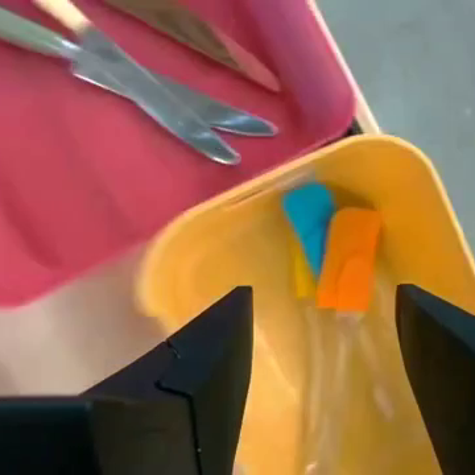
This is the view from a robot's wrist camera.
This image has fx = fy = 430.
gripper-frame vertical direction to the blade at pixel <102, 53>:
up
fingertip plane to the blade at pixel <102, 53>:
15 cm
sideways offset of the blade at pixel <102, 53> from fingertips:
11 cm left
